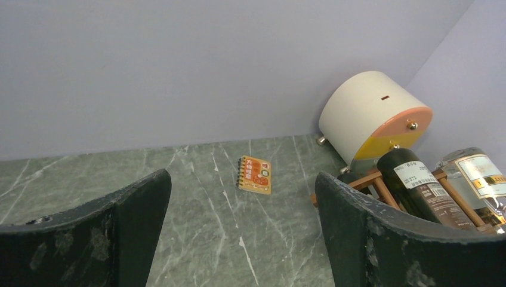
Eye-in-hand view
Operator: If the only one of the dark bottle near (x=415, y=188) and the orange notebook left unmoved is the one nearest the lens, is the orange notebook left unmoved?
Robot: no
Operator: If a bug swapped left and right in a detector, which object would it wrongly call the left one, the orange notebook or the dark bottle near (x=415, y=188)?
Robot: the dark bottle
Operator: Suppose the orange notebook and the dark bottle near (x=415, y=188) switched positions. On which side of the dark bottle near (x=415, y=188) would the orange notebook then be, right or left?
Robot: right
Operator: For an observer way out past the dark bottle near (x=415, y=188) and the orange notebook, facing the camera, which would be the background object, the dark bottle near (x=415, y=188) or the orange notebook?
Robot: the dark bottle
